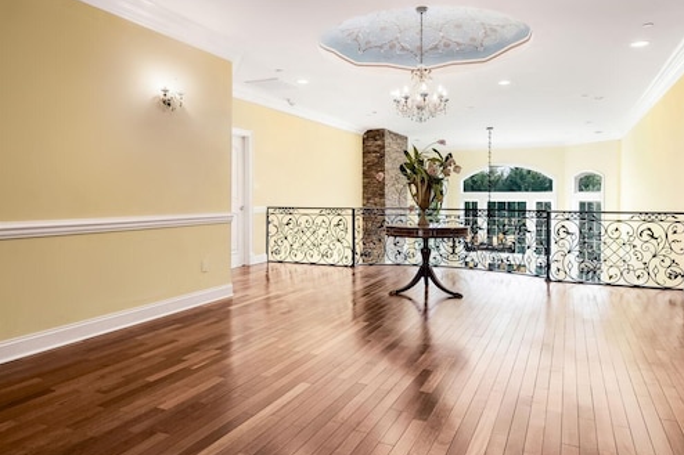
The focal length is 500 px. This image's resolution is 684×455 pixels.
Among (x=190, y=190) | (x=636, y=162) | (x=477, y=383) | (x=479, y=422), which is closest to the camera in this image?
(x=479, y=422)

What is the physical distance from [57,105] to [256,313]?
2.48 metres

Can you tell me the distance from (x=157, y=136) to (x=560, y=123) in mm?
9182

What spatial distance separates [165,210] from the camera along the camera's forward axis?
488 centimetres

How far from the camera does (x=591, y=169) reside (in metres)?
13.3

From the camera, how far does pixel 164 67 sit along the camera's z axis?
477 cm

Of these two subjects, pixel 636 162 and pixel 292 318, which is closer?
pixel 292 318

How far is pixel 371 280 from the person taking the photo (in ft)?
23.0

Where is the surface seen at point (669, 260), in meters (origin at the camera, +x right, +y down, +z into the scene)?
(4.64, 0.47, 6.95)

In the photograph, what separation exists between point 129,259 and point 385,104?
5693 millimetres

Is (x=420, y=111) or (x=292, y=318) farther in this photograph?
(x=420, y=111)

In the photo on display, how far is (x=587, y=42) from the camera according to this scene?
17.6 ft

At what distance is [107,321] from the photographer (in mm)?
4273

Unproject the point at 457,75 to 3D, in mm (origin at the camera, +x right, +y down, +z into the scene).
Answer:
(1622, -2133, 6931)

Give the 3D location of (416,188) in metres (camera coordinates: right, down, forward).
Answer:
(0.85, -0.44, 5.65)

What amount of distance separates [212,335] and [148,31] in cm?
282

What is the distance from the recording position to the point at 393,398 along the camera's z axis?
9.22ft

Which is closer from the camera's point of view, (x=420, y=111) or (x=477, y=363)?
(x=477, y=363)

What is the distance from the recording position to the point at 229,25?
16.4 feet

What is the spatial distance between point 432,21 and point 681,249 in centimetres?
421

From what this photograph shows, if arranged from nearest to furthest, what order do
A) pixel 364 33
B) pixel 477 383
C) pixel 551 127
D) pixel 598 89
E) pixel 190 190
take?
pixel 477 383 < pixel 190 190 < pixel 364 33 < pixel 598 89 < pixel 551 127

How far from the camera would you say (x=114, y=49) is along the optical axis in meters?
4.29

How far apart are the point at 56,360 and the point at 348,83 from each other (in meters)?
5.36
